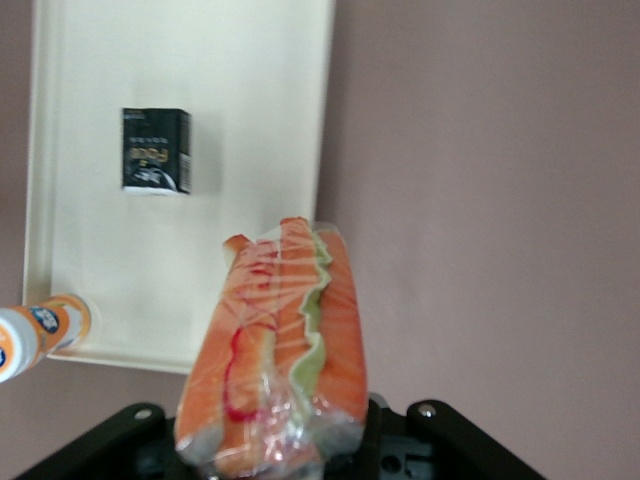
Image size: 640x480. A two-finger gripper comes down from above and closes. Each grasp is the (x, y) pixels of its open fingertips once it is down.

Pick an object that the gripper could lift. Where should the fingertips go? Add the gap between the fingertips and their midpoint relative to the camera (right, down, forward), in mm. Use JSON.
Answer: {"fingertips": [[147, 201], [159, 106]], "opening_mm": 87, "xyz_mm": [-156, -78, 349]}

